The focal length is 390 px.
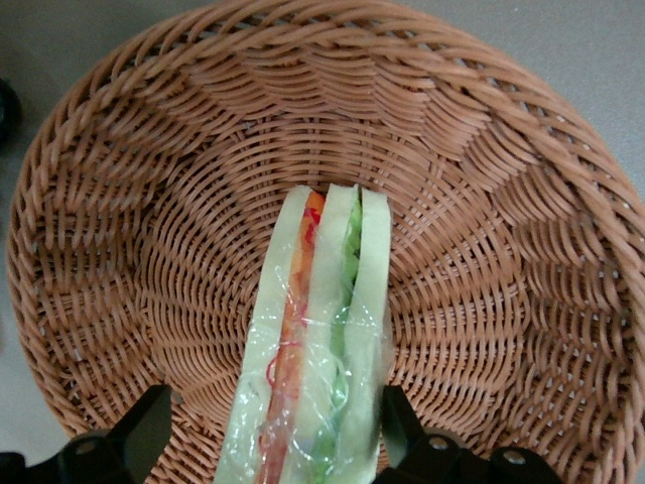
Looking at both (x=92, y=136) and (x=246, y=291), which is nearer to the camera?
(x=92, y=136)

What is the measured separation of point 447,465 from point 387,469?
0.066 feet

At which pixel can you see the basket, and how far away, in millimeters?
[484,201], 177 millimeters

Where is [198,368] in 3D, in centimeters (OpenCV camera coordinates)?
(-7.8, 7.4, 23.8)

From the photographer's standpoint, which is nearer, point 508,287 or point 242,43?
point 242,43

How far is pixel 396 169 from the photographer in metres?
0.179

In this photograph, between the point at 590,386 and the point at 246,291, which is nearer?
the point at 590,386

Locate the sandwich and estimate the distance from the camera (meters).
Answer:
(271, 444), 0.128 meters

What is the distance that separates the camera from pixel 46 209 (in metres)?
0.179

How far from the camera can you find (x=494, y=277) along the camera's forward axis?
7.30 inches

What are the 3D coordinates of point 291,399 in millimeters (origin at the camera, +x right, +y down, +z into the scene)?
(-11, 52, 133)

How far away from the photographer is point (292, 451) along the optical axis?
0.127 metres

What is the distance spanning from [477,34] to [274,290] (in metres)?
0.137

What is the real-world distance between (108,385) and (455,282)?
204 millimetres

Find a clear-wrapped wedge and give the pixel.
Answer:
[317,333]

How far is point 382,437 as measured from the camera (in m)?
0.140

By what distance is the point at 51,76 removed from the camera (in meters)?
0.211

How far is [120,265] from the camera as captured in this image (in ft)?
0.725

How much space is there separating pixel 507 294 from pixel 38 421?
359 mm

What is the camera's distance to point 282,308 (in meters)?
0.150
